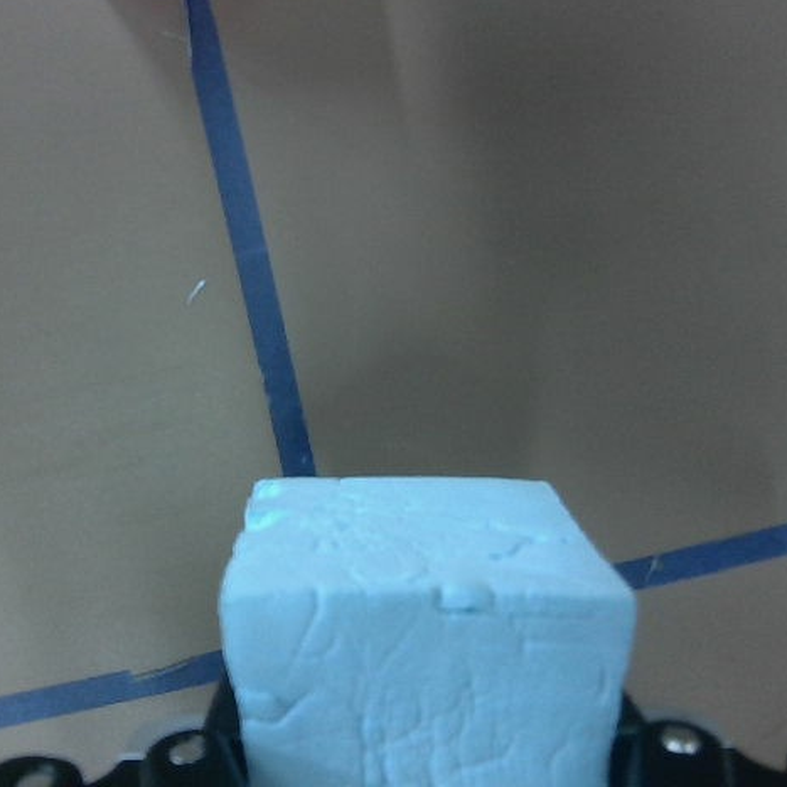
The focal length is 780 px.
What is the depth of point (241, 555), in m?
0.118
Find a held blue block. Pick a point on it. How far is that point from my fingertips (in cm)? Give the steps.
Where the fingertips would meet: at (405, 666), depth ≈ 16.0 cm
Held blue block: at (425, 644), depth ≈ 11.0 cm
Forward = object depth - fingertip depth = 11.0 - 16.0 = -5.0 cm
Right of the fingertips ≈ -0.1 cm
Down from the fingertips ≈ -2.1 cm
Straight-line distance = √(forward² + right² + down²) = √((-5.0)² + (-0.1)² + (-2.1)²) = 5.4 cm
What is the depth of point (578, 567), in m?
0.116
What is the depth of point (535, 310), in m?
0.236
